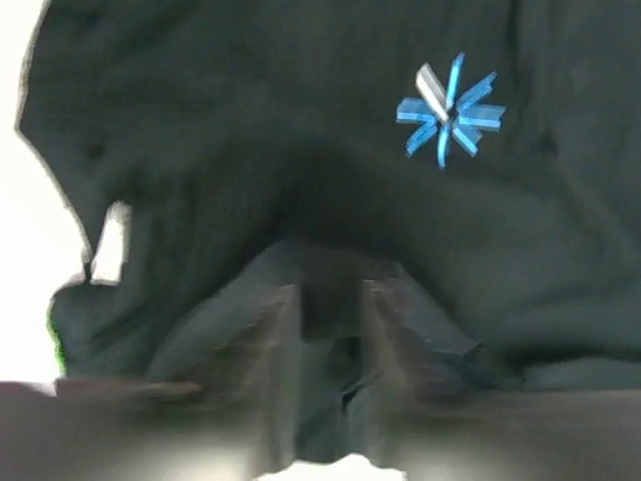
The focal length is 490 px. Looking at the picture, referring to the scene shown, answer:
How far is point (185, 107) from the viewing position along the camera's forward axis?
0.243 m

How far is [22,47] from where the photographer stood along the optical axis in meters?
0.234

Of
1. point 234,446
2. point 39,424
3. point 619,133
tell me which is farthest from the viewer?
point 619,133

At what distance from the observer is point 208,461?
0.059 metres

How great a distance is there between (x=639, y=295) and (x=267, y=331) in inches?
11.02

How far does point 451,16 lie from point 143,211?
0.186 meters

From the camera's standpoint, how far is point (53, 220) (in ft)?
0.866

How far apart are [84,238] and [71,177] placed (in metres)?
0.034

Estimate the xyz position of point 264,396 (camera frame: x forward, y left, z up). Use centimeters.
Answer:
(10.1, 1.1, -3.2)

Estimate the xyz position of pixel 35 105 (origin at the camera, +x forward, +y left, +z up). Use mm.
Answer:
(243, 142, 67)

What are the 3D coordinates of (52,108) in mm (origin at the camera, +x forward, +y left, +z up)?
(243, 133, 66)

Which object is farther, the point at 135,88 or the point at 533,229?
the point at 533,229

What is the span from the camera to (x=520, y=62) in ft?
0.795

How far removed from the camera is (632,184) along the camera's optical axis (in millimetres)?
267

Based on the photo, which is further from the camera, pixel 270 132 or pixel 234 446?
pixel 270 132

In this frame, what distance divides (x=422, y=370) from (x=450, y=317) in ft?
0.734

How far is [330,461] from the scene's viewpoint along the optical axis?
32.3cm

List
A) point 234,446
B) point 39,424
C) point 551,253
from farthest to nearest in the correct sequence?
point 551,253
point 234,446
point 39,424

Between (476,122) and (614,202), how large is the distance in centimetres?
9.6

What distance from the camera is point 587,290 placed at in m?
0.290

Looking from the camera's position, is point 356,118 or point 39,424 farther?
point 356,118

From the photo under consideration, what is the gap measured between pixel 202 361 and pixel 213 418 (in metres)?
0.027

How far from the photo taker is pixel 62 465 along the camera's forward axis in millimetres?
35
